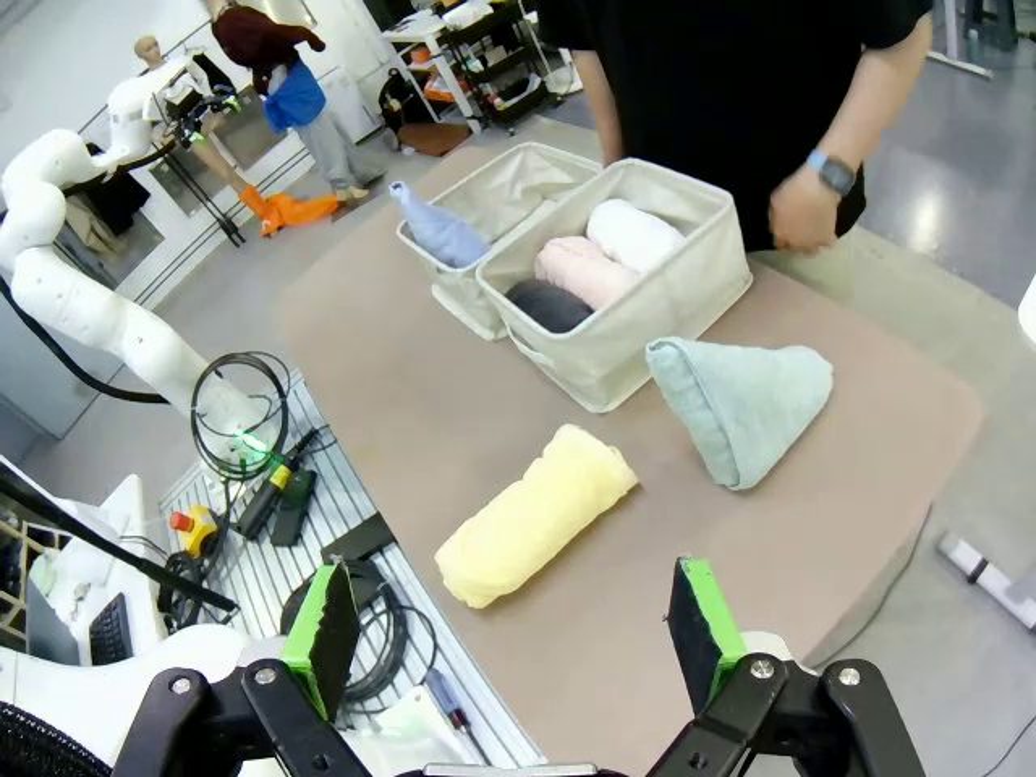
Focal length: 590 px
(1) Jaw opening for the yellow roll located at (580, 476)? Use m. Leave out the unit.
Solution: 0.084
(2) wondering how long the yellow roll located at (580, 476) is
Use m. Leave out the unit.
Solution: 0.219
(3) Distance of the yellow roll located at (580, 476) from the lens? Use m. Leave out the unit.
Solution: 0.591
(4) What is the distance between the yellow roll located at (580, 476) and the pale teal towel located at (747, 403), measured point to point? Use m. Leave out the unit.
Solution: 0.183
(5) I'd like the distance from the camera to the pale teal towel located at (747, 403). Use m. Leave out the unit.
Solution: 0.505
